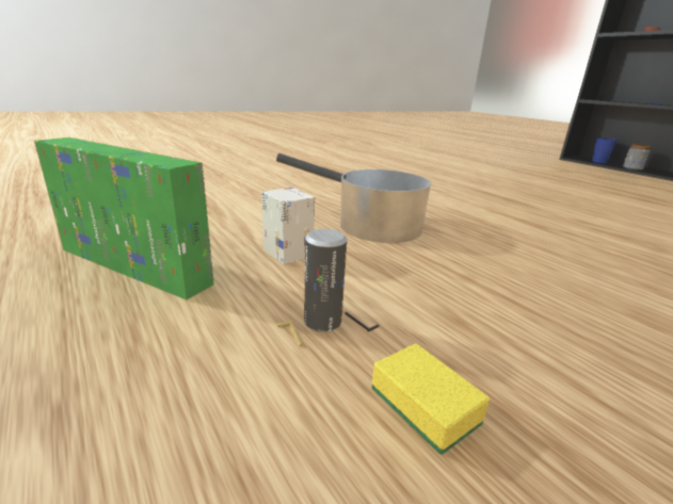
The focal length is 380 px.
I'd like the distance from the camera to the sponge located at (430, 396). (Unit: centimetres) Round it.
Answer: 37 cm
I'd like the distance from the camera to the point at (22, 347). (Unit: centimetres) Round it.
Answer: 46 cm
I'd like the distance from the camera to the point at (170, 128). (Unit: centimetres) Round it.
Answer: 222 cm
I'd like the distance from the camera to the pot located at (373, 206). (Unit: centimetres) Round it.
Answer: 79 cm
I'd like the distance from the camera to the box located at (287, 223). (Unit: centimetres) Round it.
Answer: 67 cm
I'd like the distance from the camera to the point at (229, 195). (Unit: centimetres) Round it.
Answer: 107 cm
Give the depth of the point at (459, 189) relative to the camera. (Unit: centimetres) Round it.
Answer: 127 cm
